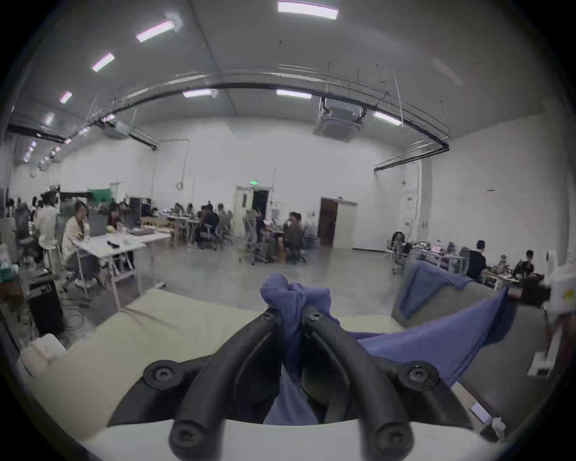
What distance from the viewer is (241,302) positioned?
2150 mm

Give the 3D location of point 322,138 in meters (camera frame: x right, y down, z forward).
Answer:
(1.511, -4.057, 6.677)

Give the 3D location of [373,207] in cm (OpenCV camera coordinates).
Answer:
(389.5, -107.0, 712.3)

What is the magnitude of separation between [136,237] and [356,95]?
6.031 metres

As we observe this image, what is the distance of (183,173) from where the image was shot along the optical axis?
6.419 metres

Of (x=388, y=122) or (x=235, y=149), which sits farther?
(x=235, y=149)

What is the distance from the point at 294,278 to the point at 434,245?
14.571 feet

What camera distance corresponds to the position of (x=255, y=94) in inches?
188.52

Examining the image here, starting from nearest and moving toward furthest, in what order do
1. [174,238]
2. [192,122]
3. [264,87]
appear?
[264,87] < [174,238] < [192,122]

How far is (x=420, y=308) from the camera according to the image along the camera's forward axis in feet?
2.751

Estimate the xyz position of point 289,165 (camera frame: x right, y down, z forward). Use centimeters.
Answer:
(2.9, -269.3, 673.1)

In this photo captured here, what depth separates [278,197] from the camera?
6.834 m

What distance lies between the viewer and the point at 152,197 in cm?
638.3

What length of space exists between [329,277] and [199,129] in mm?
7986

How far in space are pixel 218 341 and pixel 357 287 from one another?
299.3 cm

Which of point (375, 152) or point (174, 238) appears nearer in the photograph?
point (174, 238)

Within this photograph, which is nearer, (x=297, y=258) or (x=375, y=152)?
(x=297, y=258)

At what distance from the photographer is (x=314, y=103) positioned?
5066mm

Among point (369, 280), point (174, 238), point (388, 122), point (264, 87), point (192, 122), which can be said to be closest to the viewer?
point (264, 87)

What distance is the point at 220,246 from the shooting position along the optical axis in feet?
15.682

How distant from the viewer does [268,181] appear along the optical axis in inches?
265.48

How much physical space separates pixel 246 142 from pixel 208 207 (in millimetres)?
3783

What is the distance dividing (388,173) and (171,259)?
29.265ft
